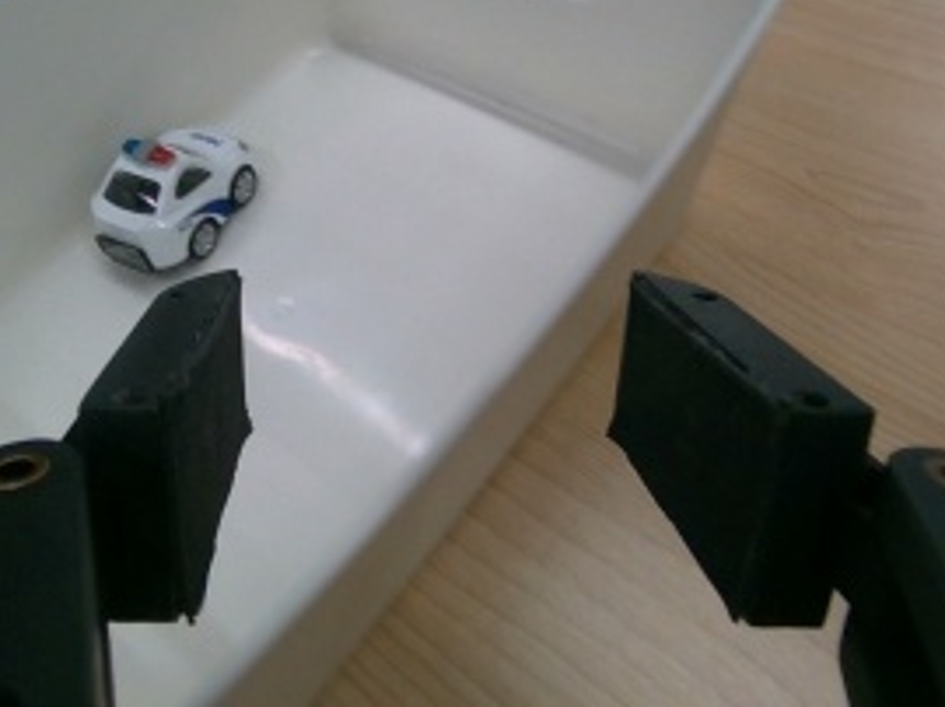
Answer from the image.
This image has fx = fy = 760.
### how wide is the small white police car, more than 140 mm?
No.

